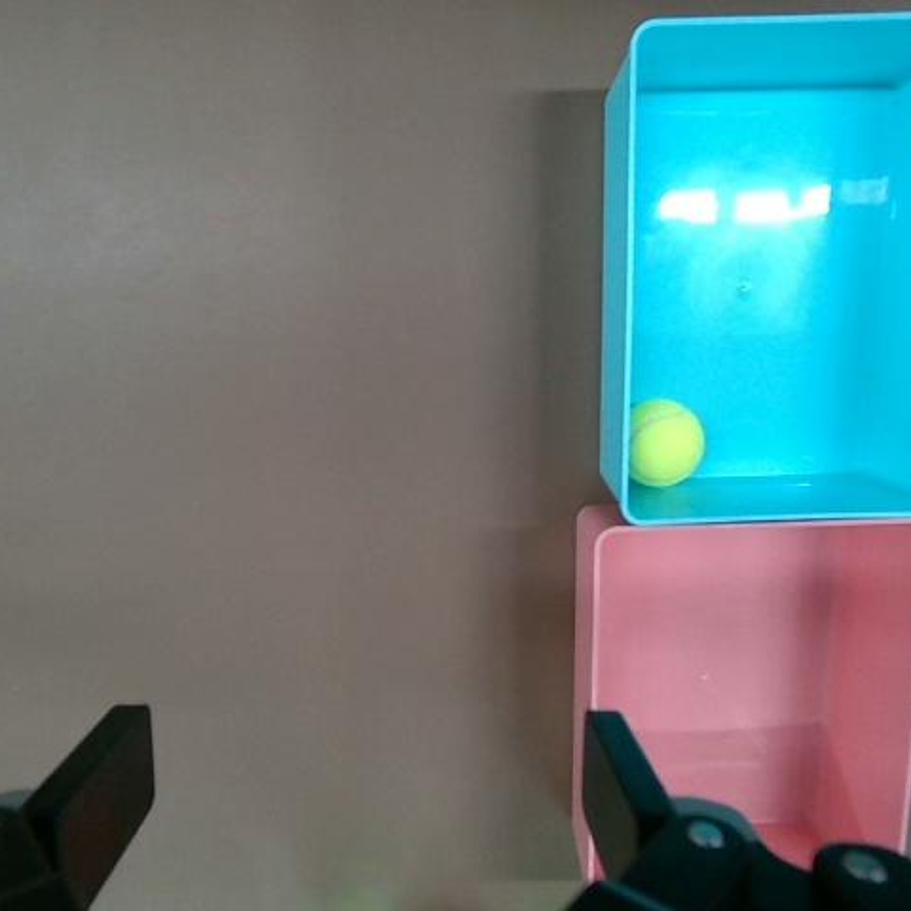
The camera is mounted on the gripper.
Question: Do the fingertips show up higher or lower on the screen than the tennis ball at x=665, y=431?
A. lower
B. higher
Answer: A.

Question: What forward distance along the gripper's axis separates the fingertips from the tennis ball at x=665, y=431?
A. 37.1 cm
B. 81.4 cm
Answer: A.

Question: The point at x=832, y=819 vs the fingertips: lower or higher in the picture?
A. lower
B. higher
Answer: A.

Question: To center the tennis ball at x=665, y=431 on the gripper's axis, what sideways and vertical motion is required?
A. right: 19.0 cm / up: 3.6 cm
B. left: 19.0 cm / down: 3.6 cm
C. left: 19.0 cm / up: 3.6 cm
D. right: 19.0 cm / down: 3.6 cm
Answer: A.

